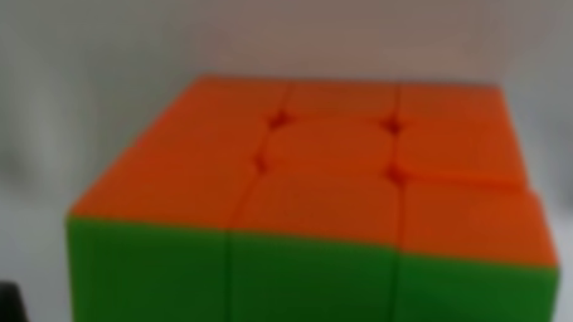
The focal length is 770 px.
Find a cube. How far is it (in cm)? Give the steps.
Position in the image: (316, 234)
Opposite edges: (230, 266), (393, 276)
Span in the image = sqrt((393 - 230)**2 + (276 - 266)**2) = 163 px
Actual span ~ 1.9 cm
Depth = focal length * actual span / span in the image = 770 * 1.9 / 163 = 9.0 cm
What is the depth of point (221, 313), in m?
0.094
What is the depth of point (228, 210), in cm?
9.4
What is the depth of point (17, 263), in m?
0.161
